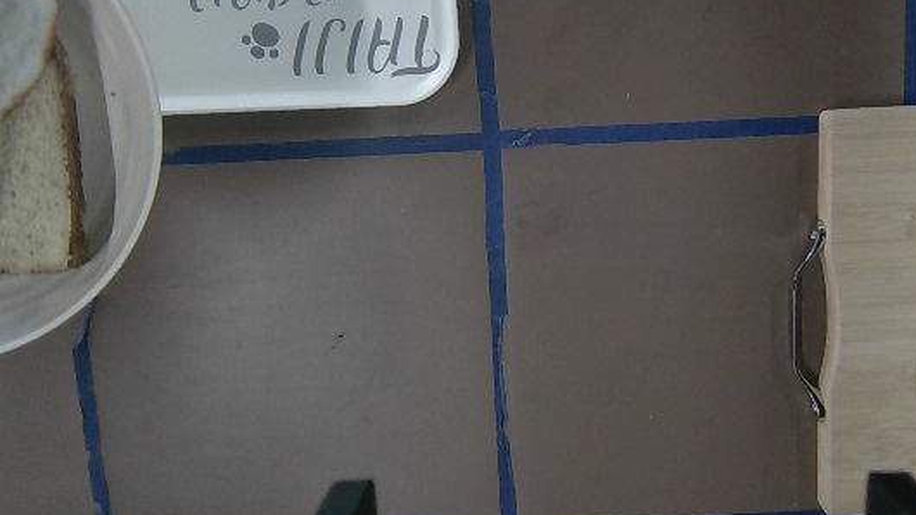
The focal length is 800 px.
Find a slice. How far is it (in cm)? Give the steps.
Location: (40, 144)
Endpoints: (44, 69), (44, 272)
Size in the image = 272 − 69 = 203 px
Real size ≈ 9.1 cm
Distance from the camera = focal length × real size ÷ size in the image = 800 × 9.1 ÷ 203 = 35.9 cm
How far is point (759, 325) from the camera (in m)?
0.469
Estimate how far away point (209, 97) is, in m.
0.442
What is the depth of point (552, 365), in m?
0.472
